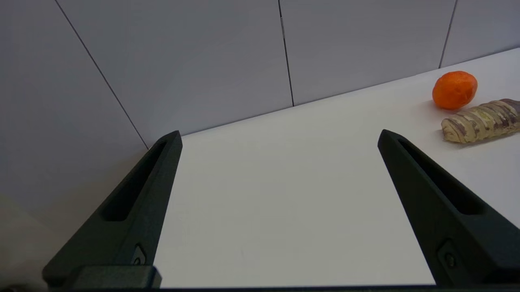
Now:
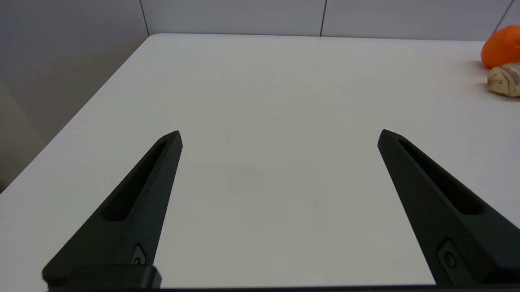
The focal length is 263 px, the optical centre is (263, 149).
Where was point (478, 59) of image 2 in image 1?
[432, 100]
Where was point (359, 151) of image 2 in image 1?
[349, 247]
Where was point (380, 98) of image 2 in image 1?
[356, 176]
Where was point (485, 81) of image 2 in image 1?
[440, 128]
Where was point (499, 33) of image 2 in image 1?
[441, 81]
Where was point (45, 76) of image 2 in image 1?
[67, 199]
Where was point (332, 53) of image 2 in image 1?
[307, 126]
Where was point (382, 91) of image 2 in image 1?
[357, 165]
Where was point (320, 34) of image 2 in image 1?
[292, 104]
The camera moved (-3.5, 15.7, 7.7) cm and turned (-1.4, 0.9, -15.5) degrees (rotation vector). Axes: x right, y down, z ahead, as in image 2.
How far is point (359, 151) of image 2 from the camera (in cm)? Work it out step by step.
In image 1: (349, 247)
Lens distortion: small
Without the rotation = (349, 247) rotated by (1.4, -0.9, 15.5) degrees = (316, 258)
Disparity in y = 258 − 151 = 107 px
Pixels from centre = 258 − 149 = 109 px
Depth = (focal length × move down − pixels from centre × move ahead) ÷ disparity = (263 × 15.7 − 109 × 7.7) ÷ 107 = (4129.1 − 839.3) ÷ 107 = 3289.8 ÷ 107 = 30.7 cm
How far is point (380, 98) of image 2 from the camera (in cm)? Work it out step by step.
In image 1: (356, 176)
Lens distortion: small
Without the rotation = (356, 176) rotated by (1.4, -0.9, 15.5) degrees = (342, 193)
Disparity in y = 193 − 98 = 95 px
Pixels from centre = 193 − 149 = 44 px
Depth = (focal length × move down − pixels from centre × move ahead) ÷ disparity = (263 × 15.7 − 44 × 7.7) ÷ 95 = (4129.1 − 338.8) ÷ 95 = 3790.3 ÷ 95 = 39.9 cm
